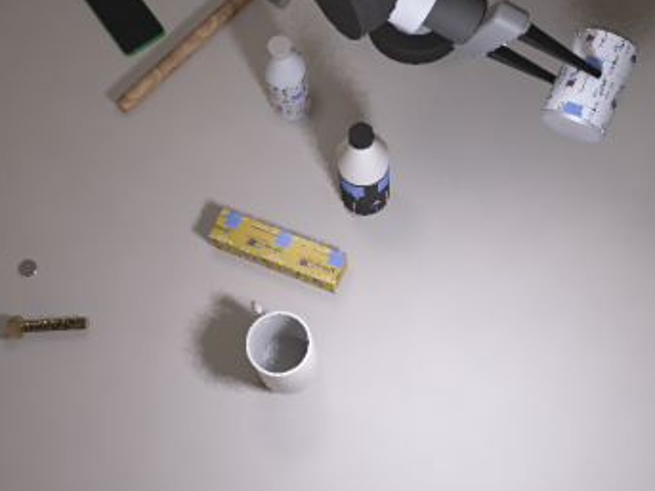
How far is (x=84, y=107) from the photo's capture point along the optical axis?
4.397 ft

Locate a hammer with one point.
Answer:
(207,29)

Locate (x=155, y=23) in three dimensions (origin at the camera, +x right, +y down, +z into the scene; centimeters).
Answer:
(-25.5, -32.9, 137.1)

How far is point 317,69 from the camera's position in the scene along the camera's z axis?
133.6 cm

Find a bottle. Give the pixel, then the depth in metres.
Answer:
(287,79), 1.209 metres

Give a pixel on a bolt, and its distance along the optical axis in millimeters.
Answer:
[39, 325], 1211 millimeters

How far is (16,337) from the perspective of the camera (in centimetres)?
120.9

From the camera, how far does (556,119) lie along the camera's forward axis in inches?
40.75

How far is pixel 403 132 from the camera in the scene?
1.294 metres

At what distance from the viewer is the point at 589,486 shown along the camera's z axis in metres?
1.123

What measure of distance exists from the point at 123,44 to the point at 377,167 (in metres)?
0.478

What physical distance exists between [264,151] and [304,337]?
0.281 metres

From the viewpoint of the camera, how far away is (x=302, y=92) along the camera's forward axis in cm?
125.7

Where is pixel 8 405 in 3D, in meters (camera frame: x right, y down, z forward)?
(-0.408, 0.204, 1.200)

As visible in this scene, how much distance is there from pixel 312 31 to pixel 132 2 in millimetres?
276

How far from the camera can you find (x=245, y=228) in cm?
121.9
